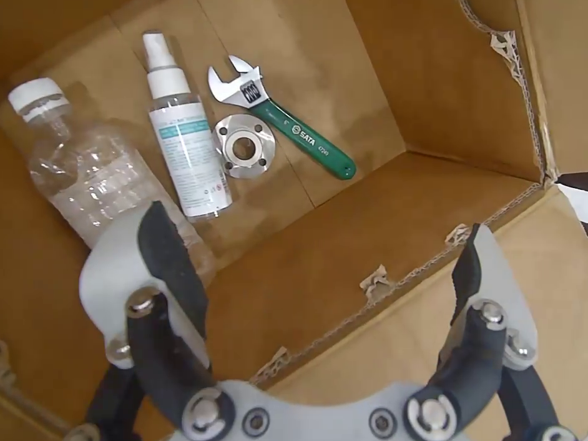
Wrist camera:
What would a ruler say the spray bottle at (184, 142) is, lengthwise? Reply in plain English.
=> Maybe 14.4 cm.
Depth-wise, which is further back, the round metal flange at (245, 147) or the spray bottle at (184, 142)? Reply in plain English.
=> It would be the round metal flange.
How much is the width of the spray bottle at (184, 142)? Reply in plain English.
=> Approximately 4.1 cm.
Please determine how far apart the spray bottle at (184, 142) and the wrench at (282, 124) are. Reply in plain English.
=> Approximately 8.3 cm.
